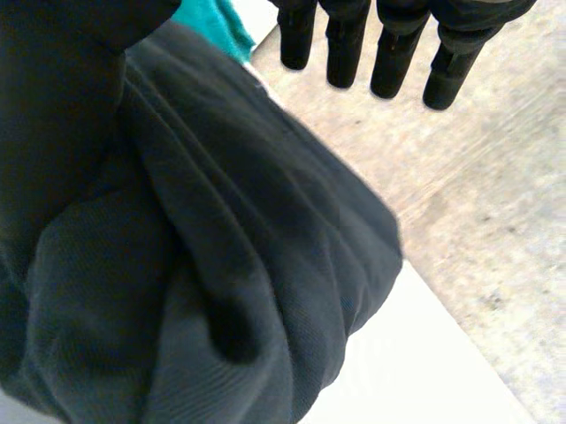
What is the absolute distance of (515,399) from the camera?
52.8 cm

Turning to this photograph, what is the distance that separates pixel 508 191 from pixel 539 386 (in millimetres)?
304

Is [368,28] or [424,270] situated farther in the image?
[368,28]

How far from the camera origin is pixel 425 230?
63.8cm

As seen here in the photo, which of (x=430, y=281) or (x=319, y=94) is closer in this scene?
(x=430, y=281)

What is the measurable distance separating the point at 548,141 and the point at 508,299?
26.4 centimetres

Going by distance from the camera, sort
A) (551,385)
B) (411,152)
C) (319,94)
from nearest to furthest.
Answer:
1. (551,385)
2. (411,152)
3. (319,94)

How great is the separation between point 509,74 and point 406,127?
188 millimetres

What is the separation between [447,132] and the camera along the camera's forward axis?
0.642m

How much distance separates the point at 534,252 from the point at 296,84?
0.592m

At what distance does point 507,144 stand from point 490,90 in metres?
0.105

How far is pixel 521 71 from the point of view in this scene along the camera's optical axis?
0.593m

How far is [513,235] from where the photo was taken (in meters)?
0.566

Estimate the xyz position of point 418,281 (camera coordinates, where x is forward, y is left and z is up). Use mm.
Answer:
(608, -243, -126)

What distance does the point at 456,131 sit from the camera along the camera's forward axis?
0.634 meters

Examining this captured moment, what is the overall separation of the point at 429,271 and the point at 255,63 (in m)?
0.664

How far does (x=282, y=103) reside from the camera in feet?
2.779

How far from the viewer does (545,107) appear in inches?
22.37

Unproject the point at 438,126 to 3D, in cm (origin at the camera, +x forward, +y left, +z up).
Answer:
(65.1, -29.7, 15.5)

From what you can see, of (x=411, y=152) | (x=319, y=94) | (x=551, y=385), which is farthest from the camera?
(x=319, y=94)

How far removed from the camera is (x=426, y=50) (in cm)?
68.2

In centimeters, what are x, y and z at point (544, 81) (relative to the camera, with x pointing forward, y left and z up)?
(57.4, -44.0, 21.2)
